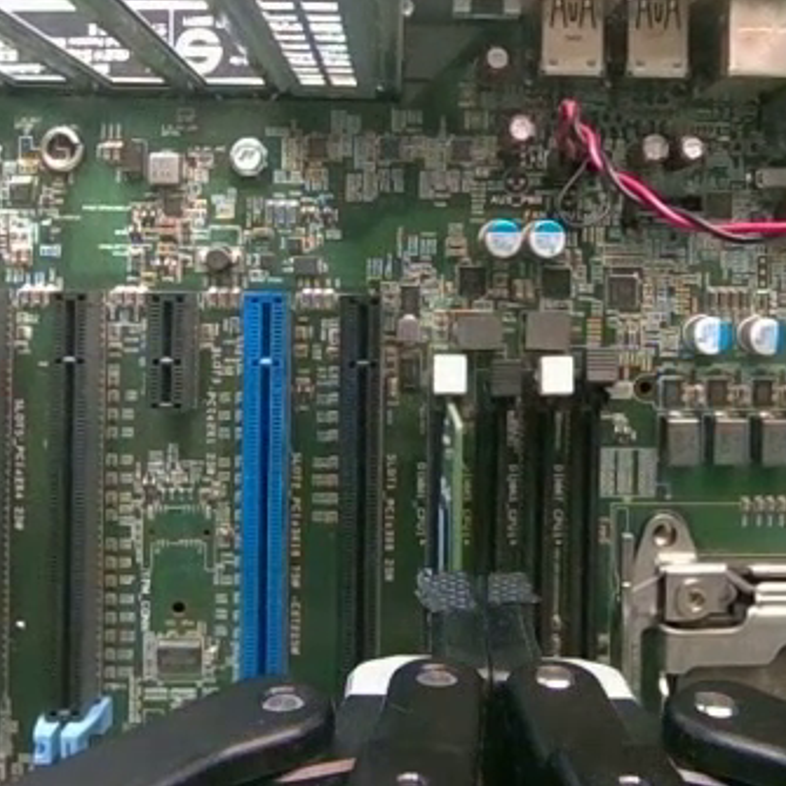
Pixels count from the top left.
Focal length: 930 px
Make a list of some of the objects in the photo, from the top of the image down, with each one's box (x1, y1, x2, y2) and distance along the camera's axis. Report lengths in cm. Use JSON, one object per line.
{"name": "blue plastic latch", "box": [59, 697, 113, 760], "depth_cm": 19.0}
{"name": "blue plastic latch", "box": [33, 716, 61, 767], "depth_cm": 19.0}

